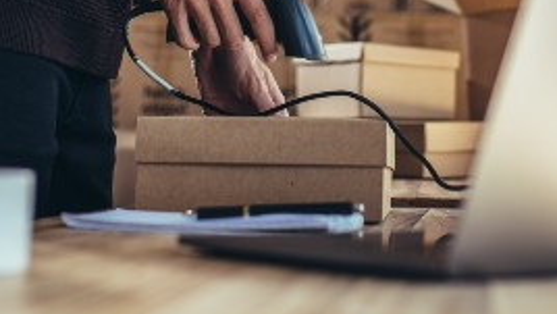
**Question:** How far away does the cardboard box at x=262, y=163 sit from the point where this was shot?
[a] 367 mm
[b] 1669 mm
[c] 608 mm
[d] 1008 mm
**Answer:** [b] 1669 mm

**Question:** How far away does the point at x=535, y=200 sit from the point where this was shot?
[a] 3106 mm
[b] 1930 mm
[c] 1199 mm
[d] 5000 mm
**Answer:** [c] 1199 mm

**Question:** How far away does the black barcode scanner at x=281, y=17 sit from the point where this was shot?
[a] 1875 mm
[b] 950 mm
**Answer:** [a] 1875 mm

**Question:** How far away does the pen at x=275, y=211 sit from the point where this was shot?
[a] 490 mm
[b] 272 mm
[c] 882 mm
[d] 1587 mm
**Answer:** [d] 1587 mm

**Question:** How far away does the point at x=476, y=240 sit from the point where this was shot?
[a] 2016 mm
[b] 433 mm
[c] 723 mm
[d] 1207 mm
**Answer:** [d] 1207 mm

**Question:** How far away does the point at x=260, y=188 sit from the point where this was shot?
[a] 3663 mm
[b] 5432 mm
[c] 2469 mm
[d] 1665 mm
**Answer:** [d] 1665 mm

